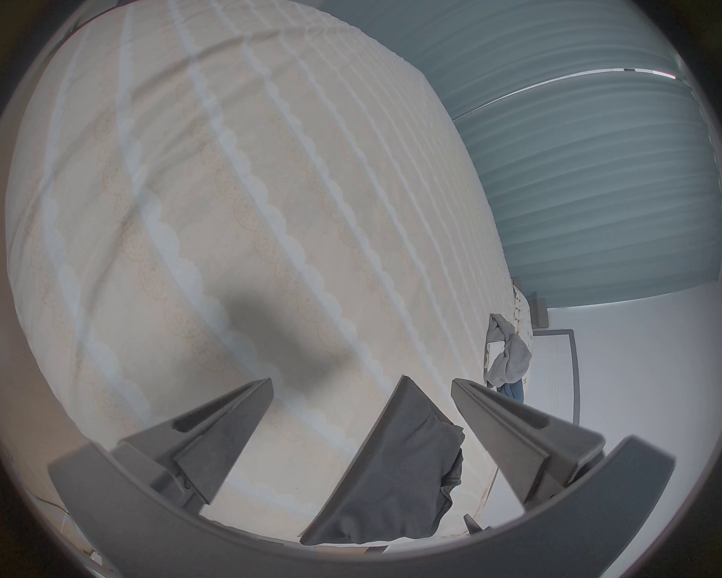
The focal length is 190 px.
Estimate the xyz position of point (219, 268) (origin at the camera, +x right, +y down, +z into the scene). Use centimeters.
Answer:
(-9.3, -1.3, 11.2)

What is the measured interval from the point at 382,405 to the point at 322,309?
130mm

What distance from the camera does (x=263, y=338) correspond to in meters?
0.127

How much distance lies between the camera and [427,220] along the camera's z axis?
0.318 meters

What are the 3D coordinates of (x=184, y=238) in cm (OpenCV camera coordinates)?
(-11.2, -3.3, 9.7)

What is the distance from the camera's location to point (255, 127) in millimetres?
132

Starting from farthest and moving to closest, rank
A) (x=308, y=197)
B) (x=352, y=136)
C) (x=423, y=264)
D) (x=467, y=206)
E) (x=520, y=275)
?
(x=520, y=275) → (x=467, y=206) → (x=423, y=264) → (x=352, y=136) → (x=308, y=197)

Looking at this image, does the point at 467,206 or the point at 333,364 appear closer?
the point at 333,364

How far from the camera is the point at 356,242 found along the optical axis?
199 millimetres

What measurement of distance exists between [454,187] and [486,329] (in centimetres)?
42.5

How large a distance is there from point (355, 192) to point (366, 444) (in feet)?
0.898

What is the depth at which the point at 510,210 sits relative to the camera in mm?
1118

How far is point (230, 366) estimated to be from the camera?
4.27 inches

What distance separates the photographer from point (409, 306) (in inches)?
9.86

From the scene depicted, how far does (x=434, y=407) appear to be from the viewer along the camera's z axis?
26.6 centimetres

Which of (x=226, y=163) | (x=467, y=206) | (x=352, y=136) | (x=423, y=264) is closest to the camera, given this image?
(x=226, y=163)

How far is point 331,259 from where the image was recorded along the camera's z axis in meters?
0.176

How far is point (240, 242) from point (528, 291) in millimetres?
2092

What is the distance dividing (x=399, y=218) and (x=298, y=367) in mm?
222

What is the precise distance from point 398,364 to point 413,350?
0.034 m

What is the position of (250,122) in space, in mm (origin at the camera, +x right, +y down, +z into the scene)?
(-99, -151, 128)

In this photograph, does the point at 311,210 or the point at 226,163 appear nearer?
the point at 226,163

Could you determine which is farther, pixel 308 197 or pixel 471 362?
pixel 471 362
